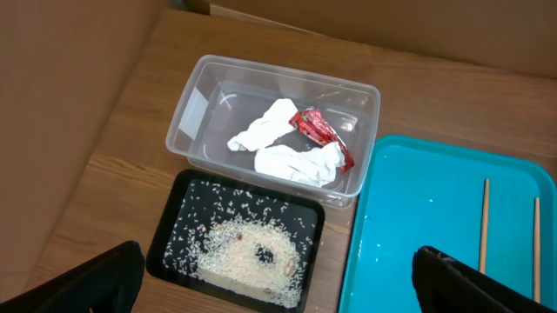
Find the left/right offset of the red wrapper near (308, 122) relative to the tips of the gripper.
Answer: 2.0 inches right
How much farther forward along the approach axis is the red wrapper near (308, 122) than the fingertips?
Answer: 16.4 inches
